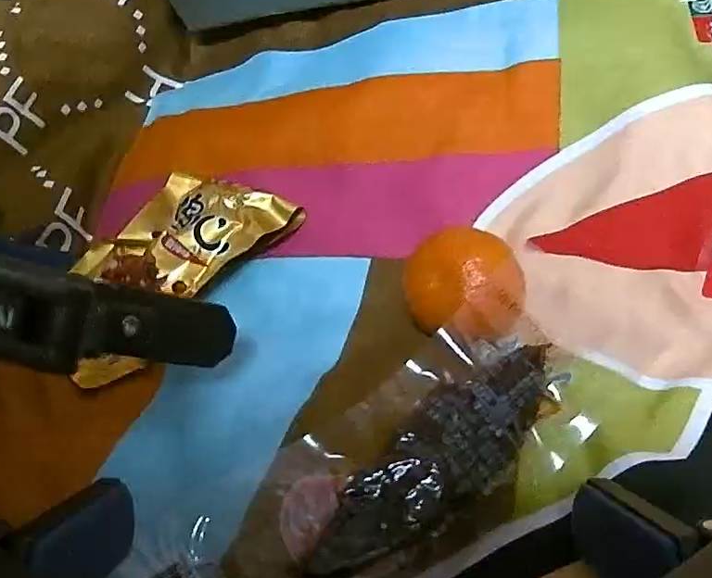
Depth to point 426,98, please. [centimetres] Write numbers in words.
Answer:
Twenty-six centimetres.
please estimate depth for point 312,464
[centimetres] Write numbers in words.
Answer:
Seventeen centimetres.
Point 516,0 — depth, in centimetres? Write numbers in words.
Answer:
Twenty-seven centimetres.
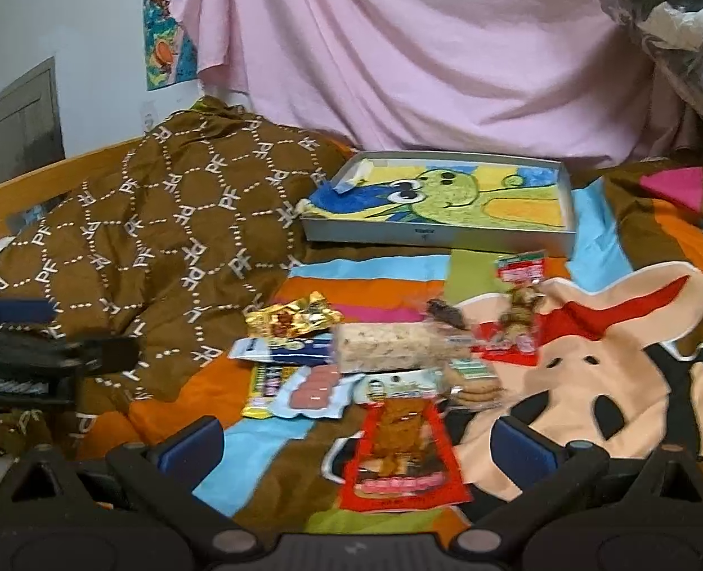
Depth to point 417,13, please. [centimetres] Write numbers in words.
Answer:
Sixty-two centimetres.
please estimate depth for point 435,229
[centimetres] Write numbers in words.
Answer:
Forty-eight centimetres.
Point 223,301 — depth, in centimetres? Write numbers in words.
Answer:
Forty-six centimetres.
